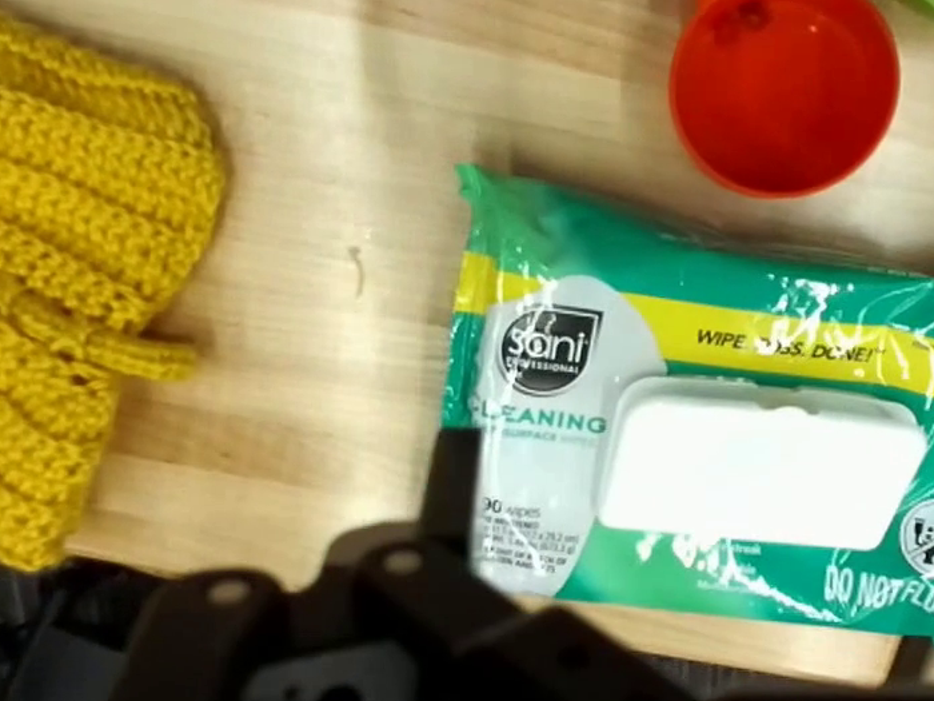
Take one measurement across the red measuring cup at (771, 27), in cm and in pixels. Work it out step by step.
Real size ≈ 6.3 cm
Opposite edges: (675, 50), (870, 5)
Size in pixels = sqrt((870 - 675)^2 + (50 - 5)^2) = 200 px
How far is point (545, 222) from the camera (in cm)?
33.3
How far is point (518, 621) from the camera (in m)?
0.098
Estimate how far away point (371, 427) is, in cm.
39.9
